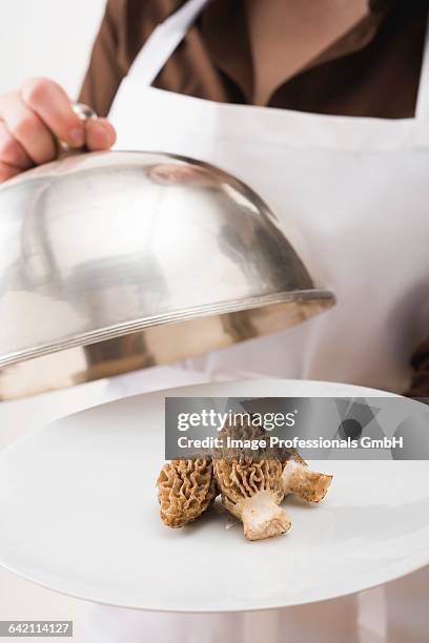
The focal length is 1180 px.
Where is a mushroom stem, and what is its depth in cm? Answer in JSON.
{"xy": [263, 517], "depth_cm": 66.2}
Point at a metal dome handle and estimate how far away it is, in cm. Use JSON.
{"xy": [83, 117], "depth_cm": 86.3}
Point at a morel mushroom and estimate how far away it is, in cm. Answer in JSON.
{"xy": [253, 495], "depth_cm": 67.9}
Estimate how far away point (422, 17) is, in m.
1.083
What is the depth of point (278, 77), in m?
1.096
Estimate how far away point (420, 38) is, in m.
1.093
